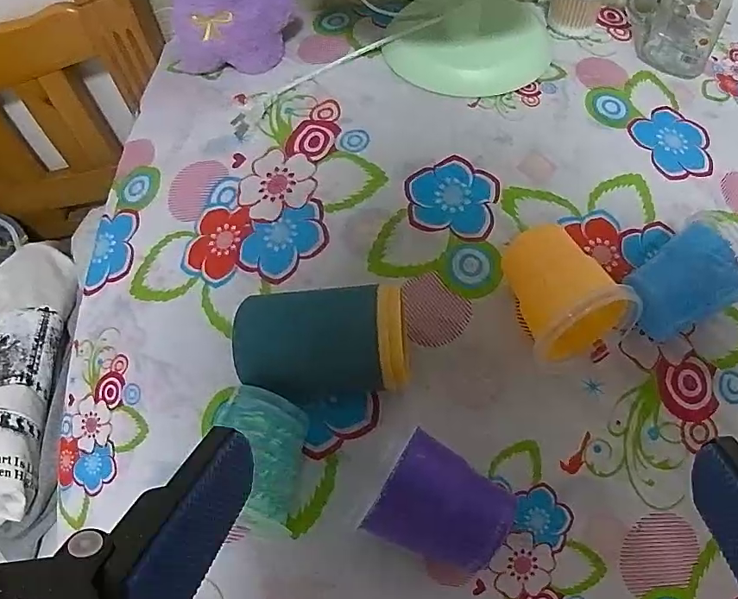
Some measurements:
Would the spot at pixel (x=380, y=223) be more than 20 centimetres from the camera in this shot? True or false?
true
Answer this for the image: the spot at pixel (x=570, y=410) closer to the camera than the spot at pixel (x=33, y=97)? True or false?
true
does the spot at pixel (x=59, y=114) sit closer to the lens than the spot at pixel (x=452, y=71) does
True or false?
false
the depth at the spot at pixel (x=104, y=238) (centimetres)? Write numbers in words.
forty-five centimetres
